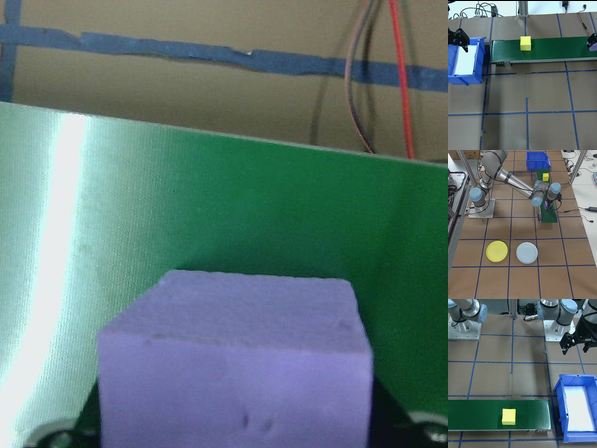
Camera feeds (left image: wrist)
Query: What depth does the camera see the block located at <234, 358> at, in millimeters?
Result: Estimated at 96 millimeters.
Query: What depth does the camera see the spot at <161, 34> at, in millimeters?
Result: Estimated at 213 millimeters.
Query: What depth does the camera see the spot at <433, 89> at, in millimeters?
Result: Estimated at 197 millimeters.
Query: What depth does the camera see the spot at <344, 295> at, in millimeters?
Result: Estimated at 130 millimeters.
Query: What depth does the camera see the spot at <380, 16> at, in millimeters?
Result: Estimated at 196 millimeters.
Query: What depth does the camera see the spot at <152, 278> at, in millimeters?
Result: Estimated at 154 millimeters.
